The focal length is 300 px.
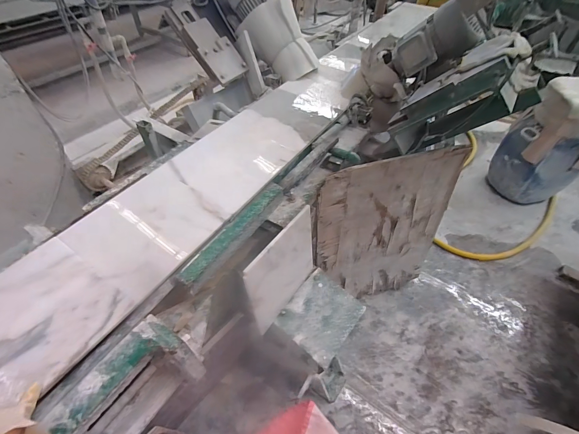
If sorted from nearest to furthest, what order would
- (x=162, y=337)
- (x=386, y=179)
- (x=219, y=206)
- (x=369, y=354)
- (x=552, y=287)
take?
(x=162, y=337)
(x=219, y=206)
(x=386, y=179)
(x=369, y=354)
(x=552, y=287)

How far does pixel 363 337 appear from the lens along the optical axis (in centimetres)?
128.7

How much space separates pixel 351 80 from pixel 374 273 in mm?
817

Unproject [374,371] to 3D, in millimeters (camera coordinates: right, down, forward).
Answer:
(354, 642, 1226)

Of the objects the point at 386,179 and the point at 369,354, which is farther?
the point at 369,354

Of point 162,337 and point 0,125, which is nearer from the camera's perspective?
point 162,337

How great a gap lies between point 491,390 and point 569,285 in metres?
0.72

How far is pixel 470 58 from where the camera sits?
769mm

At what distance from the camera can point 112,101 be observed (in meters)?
2.20

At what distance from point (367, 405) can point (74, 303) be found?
3.573 feet

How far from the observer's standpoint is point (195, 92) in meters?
1.84

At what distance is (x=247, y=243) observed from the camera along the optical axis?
2.892ft

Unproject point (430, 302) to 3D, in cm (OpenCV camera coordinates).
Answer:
(67.2, 40.7, 141.1)

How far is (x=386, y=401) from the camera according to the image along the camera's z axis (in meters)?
1.17

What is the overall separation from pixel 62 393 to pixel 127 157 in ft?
5.87

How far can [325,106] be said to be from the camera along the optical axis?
1154 mm

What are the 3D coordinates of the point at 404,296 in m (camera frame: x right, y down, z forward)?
(0.556, 0.384, 1.431)

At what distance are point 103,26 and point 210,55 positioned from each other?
1.21 metres

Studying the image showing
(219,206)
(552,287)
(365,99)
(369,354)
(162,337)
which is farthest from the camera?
(552,287)

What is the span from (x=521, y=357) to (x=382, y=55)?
137.2cm

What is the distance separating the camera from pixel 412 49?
0.90 metres

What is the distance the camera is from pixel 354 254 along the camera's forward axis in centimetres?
120.1
